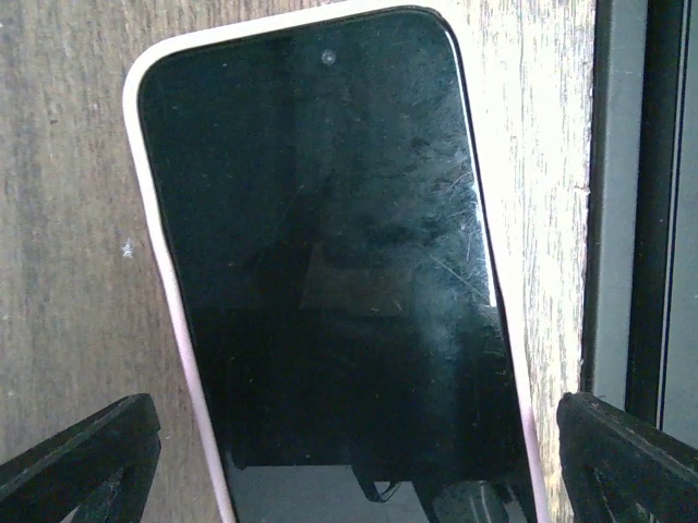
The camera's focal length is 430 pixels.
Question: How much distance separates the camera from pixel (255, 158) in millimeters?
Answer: 97

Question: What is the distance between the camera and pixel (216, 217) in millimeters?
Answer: 98

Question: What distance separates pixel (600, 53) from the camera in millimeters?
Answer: 101

